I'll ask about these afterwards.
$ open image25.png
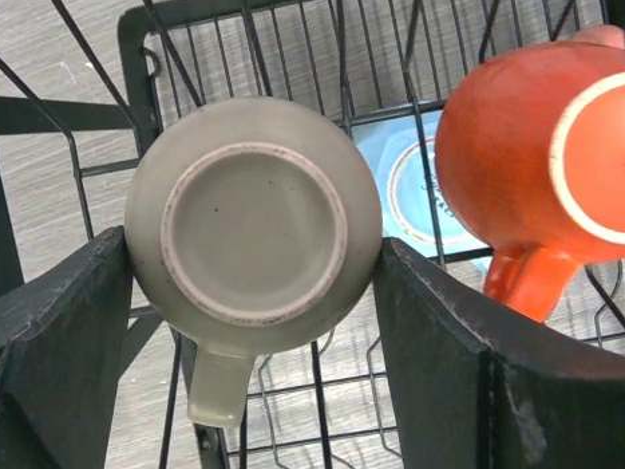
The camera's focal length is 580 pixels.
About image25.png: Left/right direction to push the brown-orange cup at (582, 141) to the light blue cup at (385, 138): left.
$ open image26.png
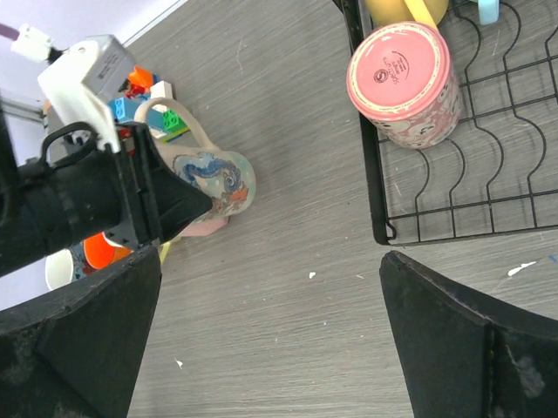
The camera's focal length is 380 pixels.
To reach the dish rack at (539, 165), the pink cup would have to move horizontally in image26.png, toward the right.
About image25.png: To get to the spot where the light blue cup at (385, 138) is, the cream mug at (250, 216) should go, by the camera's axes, 0.055 m to the right, 0.025 m up and 0.127 m forward.
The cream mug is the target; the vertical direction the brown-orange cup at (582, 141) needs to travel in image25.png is down.
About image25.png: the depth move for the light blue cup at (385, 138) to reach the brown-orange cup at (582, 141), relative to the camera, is closer
